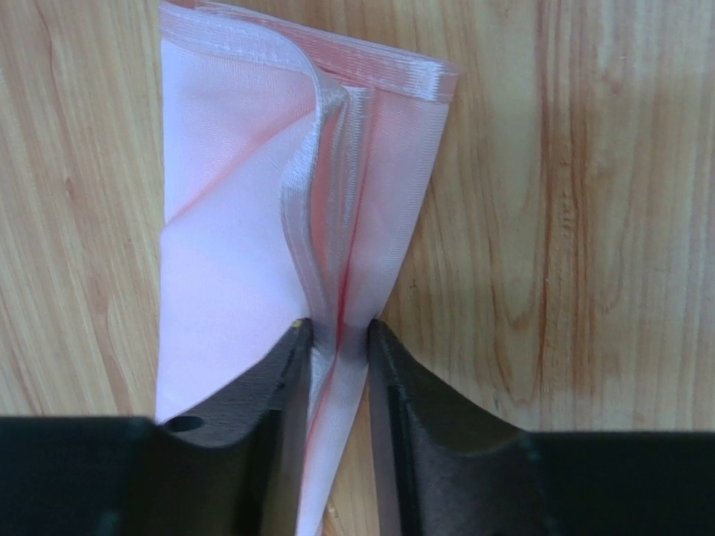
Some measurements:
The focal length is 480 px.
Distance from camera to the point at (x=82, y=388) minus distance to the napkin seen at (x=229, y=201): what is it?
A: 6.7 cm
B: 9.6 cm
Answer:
B
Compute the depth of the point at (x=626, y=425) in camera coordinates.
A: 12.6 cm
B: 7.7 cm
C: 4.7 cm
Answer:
A
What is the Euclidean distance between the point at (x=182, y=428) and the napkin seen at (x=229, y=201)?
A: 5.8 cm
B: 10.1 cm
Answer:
B
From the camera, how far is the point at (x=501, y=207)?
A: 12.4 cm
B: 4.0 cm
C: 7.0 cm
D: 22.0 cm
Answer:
A
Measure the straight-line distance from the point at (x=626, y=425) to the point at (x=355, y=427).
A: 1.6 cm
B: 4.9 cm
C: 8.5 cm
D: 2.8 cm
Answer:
C
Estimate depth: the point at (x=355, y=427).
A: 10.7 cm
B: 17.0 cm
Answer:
B
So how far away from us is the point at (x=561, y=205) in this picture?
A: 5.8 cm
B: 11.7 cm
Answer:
B
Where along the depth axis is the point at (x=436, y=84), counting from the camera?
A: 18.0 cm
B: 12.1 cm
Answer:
B
